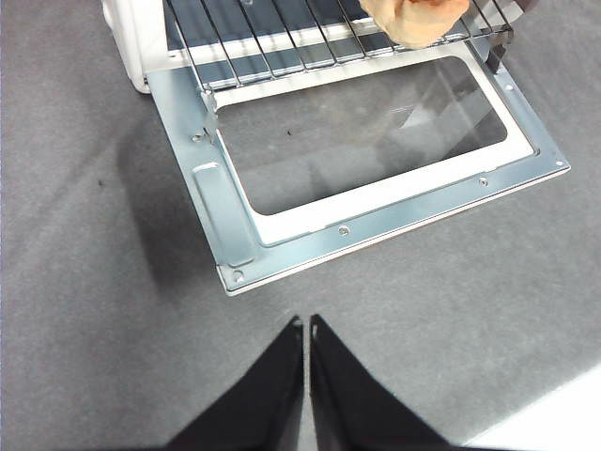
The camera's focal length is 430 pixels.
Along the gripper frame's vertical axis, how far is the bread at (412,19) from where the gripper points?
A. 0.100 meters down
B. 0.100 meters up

B

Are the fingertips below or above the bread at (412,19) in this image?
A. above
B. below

B

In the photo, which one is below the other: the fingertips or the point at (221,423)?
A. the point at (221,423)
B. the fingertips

A

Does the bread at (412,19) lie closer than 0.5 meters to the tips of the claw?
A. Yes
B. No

A

